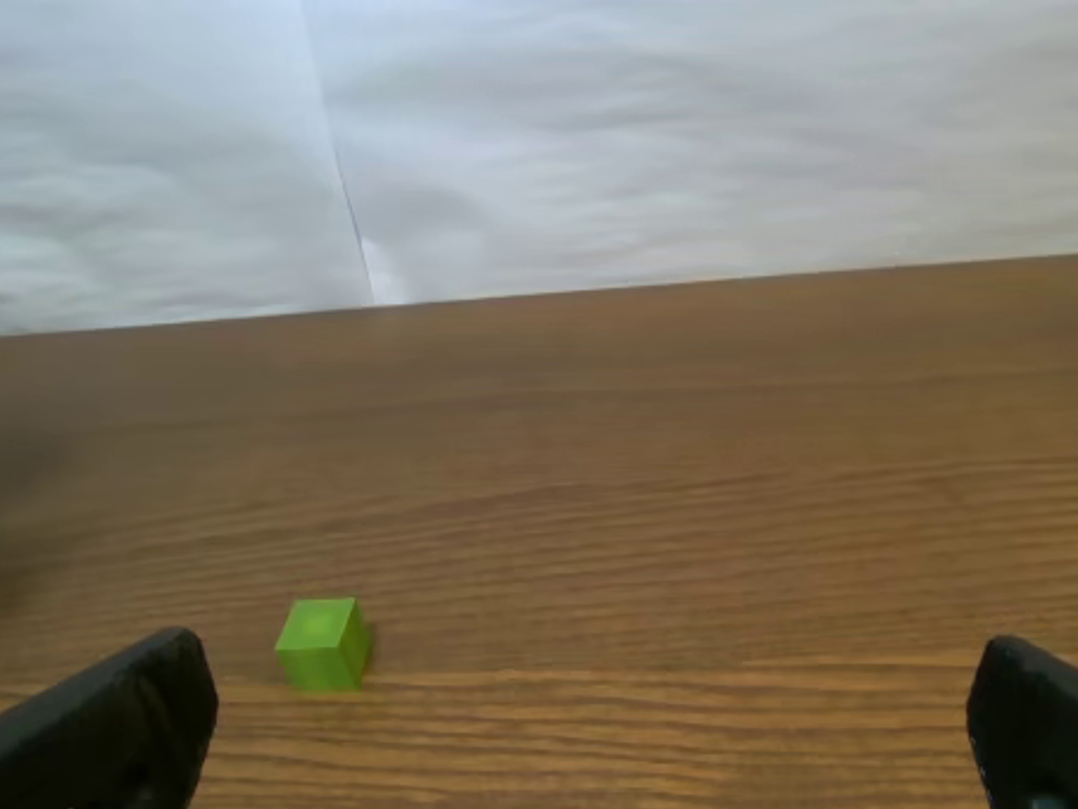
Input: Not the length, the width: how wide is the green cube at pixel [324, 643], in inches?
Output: My estimate is 1.4in.
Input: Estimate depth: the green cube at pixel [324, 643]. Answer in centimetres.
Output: The green cube at pixel [324, 643] sits about 30.4cm away.
